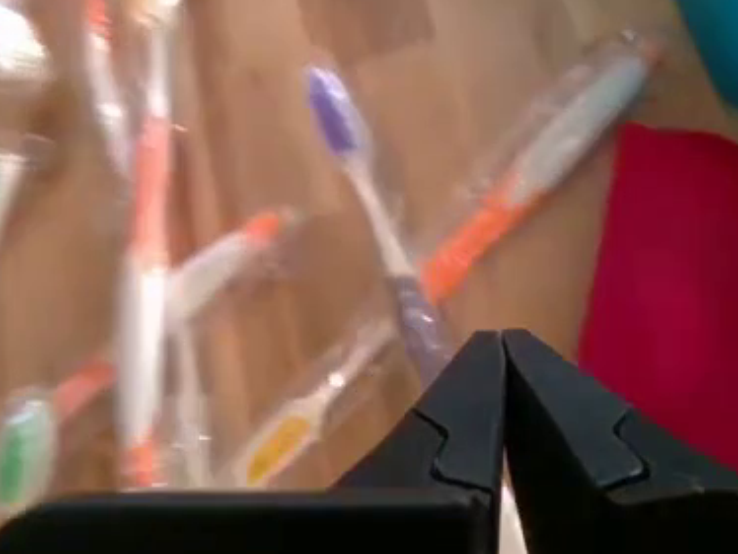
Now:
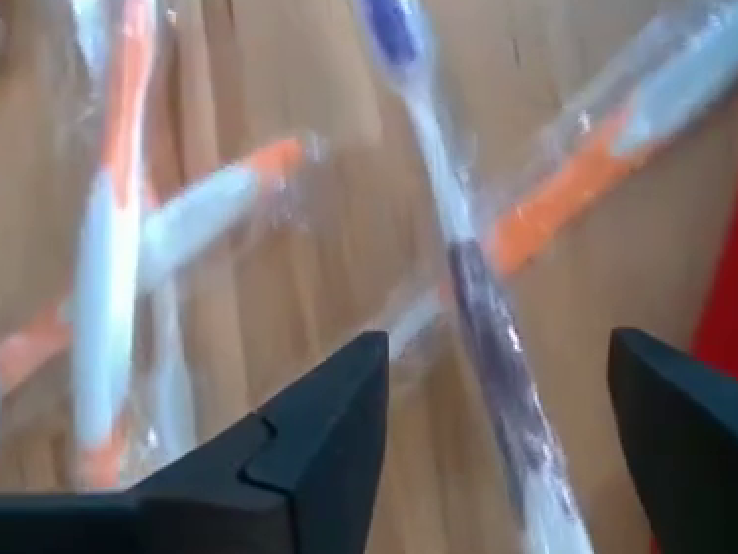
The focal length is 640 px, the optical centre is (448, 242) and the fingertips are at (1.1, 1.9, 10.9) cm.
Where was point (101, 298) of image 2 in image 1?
[135, 342]
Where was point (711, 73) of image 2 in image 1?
[575, 139]
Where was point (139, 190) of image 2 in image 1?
[160, 258]
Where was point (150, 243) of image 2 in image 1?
[170, 297]
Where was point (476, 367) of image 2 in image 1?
[419, 377]
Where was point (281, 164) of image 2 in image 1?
[265, 231]
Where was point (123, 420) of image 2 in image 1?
[155, 434]
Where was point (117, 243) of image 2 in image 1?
[145, 299]
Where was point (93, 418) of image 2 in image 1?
[133, 433]
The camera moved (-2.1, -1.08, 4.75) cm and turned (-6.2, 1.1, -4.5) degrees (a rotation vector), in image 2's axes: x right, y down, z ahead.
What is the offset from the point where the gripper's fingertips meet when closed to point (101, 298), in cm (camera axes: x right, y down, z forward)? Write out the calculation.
Match in image 1: (135, 342)
Lens distortion: small
Without the rotation = (135, 342) rotated by (6.2, -1.1, 4.5) degrees = (118, 247)
Disparity in y = 247 - 298 = -51 px
Pixels from centre = 247 - 242 = 5 px
Depth = (focal length · move down - pixels from centre · move ahead) / disparity = (640 · (-1.08) - 5 · 4.75) / (-51) = (-691.2 - 23.75) / (-51) = -714.95 / (-51) = 14.0 cm
Right of the camera = (x - centre x) · depth / focal length = (101 - 448) · 14.0 / 640 = -7.6 cm
Down from the camera = (y - centre y) · depth / focal length = (298 - 242) · 14.0 / 640 = 1.2 cm
From the fingertips = (right, down, depth) - fingertips = (-7.6, 1.2, 14.0) - (1.1, 1.9, 10.9) = (-8.7, -0.7, 3.1) cm
Between the fingers? no
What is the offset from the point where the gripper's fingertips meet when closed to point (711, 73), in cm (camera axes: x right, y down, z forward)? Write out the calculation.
Match in image 1: (575, 139)
Lens distortion: small
Without the rotation = (575, 139) rotated by (6.2, -1.1, 4.5) degrees = (576, 77)
Disparity in x = 576 - 711 = -135 px
Pixels from centre = 576 - 448 = 128 px
Depth = (focal length · move right - pixels from centre · move ahead) / disparity = (640 · (-2.1) - 128 · 4.75) / (-135) = (-1344 - 608) / (-135) = -1952 / (-135) = 14.5 cm
Right of the camera = (x - centre x) · depth / focal length = (711 - 448) · 14.5 / 640 = 6.0 cm
Down from the camera = (y - centre y) · depth / focal length = (73 - 242) · 14.5 / 640 = -3.8 cm
From the fingertips = (right, down, depth) - fingertips = (6.0, -3.8, 14.5) - (1.1, 1.9, 10.9) = (4.9, -5.7, 3.6) cm
Between the fingers? no
